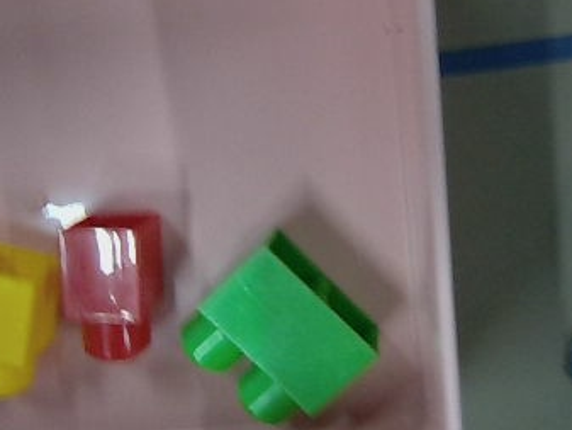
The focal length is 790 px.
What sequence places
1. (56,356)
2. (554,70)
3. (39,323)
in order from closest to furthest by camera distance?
(554,70), (39,323), (56,356)

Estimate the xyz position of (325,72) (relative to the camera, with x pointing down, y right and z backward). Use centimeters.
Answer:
(-5.7, 1.6, -31.6)

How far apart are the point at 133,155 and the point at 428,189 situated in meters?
0.149

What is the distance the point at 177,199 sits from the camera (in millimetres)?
336

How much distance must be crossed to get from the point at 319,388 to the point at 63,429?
129mm

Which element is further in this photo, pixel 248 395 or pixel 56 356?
pixel 56 356

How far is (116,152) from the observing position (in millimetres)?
334

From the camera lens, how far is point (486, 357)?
1.103 ft

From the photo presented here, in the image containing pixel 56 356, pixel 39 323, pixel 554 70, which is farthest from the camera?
pixel 56 356

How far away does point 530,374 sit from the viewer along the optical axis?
335 millimetres

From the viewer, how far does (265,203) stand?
331 millimetres

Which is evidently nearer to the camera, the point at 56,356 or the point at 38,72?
the point at 38,72

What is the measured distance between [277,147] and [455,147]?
0.073m

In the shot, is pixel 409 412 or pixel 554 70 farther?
pixel 409 412

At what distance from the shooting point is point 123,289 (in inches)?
12.52

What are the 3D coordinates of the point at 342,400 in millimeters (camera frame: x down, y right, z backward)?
(81, 25, -344)

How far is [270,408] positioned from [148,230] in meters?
0.088

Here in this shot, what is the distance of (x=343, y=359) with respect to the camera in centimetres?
30.8

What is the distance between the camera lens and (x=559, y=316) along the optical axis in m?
0.328

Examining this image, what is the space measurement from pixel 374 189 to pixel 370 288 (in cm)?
4.3

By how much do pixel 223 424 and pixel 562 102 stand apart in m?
0.202

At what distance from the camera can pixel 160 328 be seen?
0.350 metres

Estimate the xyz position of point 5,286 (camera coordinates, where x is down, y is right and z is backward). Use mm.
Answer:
(28, -108, -317)
